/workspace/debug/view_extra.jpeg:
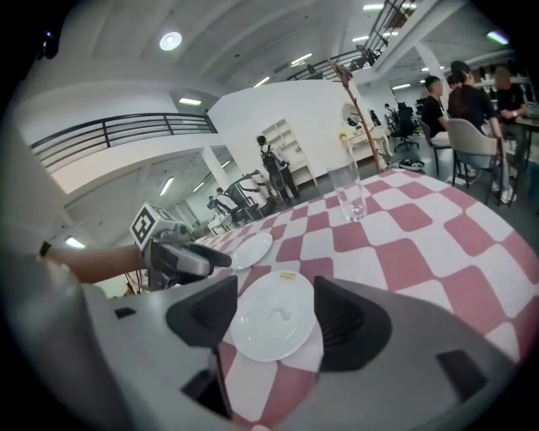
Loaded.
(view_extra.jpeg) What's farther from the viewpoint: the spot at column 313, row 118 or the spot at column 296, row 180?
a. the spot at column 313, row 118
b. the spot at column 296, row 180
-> b. the spot at column 296, row 180
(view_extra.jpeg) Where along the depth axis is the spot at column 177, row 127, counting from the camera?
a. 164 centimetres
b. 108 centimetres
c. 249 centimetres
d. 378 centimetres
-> c. 249 centimetres
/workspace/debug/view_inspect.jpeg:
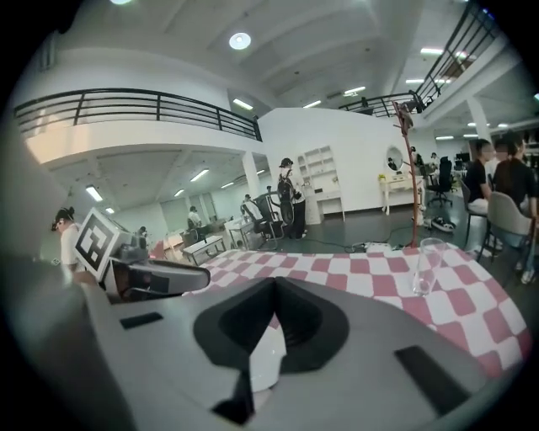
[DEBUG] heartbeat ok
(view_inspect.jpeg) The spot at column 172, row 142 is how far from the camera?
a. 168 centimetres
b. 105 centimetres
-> a. 168 centimetres
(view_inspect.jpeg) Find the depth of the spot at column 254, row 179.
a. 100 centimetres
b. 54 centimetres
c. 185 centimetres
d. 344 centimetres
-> d. 344 centimetres
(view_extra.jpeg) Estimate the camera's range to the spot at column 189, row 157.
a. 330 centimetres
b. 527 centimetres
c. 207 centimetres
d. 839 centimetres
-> a. 330 centimetres
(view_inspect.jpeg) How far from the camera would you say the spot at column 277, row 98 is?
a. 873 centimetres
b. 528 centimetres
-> b. 528 centimetres
